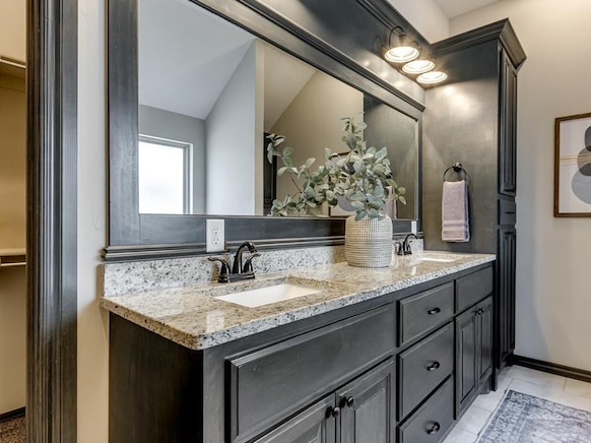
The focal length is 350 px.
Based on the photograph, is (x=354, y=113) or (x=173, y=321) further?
(x=354, y=113)

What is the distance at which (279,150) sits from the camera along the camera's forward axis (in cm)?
171

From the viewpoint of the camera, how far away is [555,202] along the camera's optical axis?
2538 mm

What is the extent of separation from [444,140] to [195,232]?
210 centimetres

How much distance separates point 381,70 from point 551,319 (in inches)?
88.8

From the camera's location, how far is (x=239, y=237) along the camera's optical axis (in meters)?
1.41

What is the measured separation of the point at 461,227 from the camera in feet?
7.86

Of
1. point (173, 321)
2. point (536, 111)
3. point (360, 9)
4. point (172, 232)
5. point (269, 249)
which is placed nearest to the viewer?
point (173, 321)

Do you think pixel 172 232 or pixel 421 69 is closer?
pixel 172 232

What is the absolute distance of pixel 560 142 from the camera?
2519 millimetres

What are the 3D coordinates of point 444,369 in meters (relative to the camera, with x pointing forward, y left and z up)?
(1.62, -0.71, -0.70)

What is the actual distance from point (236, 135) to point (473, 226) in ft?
5.90

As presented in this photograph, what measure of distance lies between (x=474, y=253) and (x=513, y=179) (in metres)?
0.75

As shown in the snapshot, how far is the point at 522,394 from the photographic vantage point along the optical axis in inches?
89.0

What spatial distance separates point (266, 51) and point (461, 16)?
7.87 feet

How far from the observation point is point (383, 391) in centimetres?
120

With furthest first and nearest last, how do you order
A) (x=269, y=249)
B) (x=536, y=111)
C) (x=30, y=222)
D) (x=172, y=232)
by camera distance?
(x=536, y=111) → (x=269, y=249) → (x=172, y=232) → (x=30, y=222)

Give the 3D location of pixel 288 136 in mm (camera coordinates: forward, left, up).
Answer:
(1760, 32, 429)

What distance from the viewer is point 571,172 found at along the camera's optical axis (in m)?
2.48

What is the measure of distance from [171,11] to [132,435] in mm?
1323

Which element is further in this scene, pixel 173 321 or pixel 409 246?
pixel 409 246

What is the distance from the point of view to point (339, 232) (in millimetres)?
1950

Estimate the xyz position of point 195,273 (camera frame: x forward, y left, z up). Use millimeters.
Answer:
(1228, 353, -186)
